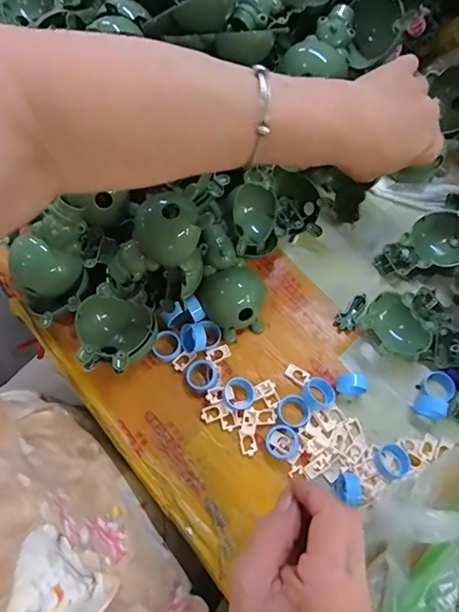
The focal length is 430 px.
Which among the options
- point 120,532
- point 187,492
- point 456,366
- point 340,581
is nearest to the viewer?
point 340,581

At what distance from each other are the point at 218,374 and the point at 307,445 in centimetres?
9.5

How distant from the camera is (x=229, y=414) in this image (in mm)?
369

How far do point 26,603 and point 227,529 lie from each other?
0.174 metres

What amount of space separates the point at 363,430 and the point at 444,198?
0.839 ft

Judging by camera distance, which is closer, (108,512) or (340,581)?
(340,581)

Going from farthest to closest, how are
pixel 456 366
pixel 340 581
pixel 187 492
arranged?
1. pixel 456 366
2. pixel 187 492
3. pixel 340 581

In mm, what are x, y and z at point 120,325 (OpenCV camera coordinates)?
(-95, 17, 378)

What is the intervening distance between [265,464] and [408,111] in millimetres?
295

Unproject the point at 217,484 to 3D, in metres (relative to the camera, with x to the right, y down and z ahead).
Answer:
(-0.010, 0.145, 0.352)

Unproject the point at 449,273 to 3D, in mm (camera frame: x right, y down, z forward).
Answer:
(218, -32, 427)

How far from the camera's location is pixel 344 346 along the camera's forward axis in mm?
401

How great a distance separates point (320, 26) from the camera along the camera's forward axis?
1.261 feet

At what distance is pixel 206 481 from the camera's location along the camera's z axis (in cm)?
35.3

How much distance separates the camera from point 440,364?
0.386 m

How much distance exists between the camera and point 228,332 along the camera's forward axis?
1.295 ft

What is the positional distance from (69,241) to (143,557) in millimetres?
248

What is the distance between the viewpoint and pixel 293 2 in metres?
0.387

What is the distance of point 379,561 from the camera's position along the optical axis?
1.039 feet

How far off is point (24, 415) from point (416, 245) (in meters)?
0.390

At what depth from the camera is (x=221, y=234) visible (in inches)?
15.43

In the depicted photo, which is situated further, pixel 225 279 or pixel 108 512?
pixel 225 279
